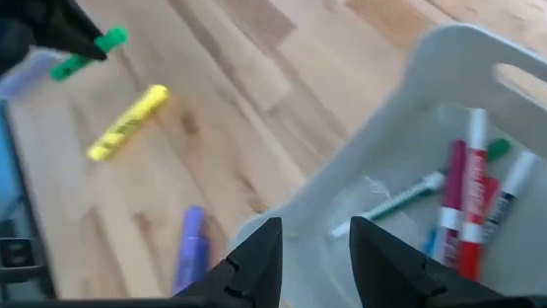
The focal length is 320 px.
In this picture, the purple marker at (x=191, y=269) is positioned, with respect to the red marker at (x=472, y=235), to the left.
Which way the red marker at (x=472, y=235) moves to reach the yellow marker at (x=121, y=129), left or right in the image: left.
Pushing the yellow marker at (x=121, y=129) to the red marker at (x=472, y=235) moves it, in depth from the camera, closer
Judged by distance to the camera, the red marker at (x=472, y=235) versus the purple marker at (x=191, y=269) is closer.
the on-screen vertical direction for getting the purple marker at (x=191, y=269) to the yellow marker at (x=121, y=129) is up
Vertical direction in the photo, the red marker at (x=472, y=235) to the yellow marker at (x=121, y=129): up.
